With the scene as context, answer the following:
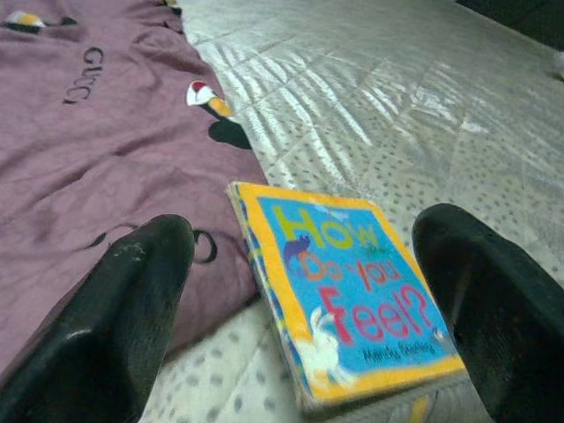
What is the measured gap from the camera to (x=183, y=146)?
34.6 centimetres

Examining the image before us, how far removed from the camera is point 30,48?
1.375 feet

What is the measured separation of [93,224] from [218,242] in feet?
0.271

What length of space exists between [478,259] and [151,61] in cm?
47.9

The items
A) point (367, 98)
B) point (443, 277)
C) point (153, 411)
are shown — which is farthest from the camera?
point (367, 98)

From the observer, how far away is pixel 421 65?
779 mm

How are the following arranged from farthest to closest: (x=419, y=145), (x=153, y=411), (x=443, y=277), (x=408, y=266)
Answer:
(x=419, y=145), (x=408, y=266), (x=153, y=411), (x=443, y=277)

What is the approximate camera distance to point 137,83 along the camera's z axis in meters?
0.419

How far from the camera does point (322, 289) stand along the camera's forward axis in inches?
9.86

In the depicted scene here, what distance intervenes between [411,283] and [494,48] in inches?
40.92

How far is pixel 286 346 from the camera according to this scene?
8.10 inches

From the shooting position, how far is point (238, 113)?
1.541ft

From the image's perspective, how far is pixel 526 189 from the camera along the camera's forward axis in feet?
1.531

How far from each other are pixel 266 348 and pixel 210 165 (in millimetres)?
171

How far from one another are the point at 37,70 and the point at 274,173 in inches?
11.53

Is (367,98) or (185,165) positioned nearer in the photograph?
(185,165)

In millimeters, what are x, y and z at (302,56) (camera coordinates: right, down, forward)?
(35, -289, 671)

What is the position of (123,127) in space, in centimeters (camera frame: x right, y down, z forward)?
(-15.8, -8.3, 35.4)

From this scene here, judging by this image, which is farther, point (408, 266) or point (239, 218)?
point (408, 266)

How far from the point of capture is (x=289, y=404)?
216 mm

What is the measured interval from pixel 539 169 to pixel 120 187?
0.555 metres

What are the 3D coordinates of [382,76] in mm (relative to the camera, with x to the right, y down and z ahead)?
(188, -256, 679)
